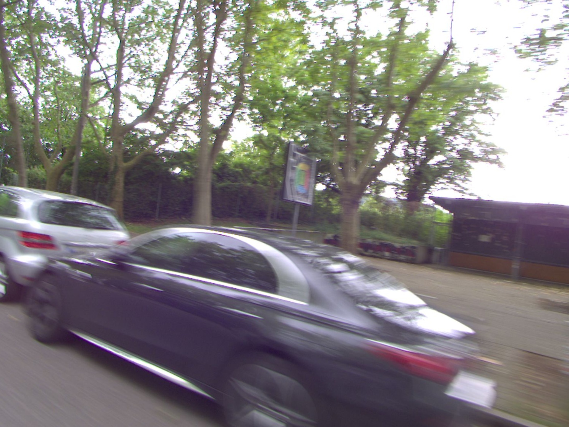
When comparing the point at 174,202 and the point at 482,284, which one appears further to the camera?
the point at 174,202

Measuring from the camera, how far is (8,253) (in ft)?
17.1

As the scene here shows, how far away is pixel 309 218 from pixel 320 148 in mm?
6145

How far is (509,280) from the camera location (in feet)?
51.0

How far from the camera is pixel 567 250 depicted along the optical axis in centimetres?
1670

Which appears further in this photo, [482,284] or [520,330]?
[482,284]

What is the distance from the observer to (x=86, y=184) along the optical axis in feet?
87.0

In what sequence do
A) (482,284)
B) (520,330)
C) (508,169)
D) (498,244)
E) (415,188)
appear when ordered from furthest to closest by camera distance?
(415,188) > (508,169) > (498,244) > (482,284) > (520,330)

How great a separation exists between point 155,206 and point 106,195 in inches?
148

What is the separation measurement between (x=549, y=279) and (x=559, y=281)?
1.26 feet

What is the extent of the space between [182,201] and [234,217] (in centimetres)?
360

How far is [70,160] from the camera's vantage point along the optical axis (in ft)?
87.3

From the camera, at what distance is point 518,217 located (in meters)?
16.6

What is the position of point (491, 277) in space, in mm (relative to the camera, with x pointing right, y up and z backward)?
(8937, -2659, -15969)

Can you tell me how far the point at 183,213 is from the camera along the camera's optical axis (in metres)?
25.0

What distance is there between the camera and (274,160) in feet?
94.3

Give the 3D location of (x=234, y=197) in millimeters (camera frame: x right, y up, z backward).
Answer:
(-3253, 967, -24711)

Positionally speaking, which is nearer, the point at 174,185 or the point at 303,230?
the point at 303,230

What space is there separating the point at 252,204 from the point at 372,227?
25.7 ft

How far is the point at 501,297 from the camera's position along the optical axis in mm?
10684

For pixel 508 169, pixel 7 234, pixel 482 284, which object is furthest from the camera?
pixel 508 169

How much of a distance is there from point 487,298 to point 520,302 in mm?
936

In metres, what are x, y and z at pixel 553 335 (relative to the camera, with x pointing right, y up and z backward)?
(5.05, -2.20, -6.89)
